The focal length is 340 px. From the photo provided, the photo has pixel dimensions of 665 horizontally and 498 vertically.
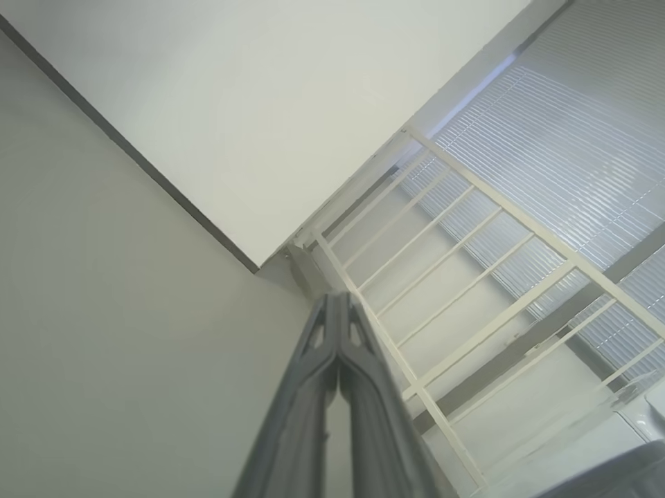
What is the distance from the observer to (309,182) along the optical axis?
1307 millimetres

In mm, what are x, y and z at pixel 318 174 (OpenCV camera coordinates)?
(-51, -285, 1295)

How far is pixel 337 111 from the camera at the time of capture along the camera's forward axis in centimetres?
122.7

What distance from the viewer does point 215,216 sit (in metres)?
1.368

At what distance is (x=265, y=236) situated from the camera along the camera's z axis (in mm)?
1377

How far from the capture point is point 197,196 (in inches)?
53.13

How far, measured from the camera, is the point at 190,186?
4.399 feet

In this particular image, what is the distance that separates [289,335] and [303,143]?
72.3 centimetres

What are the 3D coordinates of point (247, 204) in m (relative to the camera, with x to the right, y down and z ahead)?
(-0.335, -0.176, 1.346)

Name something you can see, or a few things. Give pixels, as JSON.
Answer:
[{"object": "white railing", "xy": [571, 261]}]

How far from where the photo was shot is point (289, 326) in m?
1.326

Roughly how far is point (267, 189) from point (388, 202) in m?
0.497

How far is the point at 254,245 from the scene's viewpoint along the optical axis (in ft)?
4.561
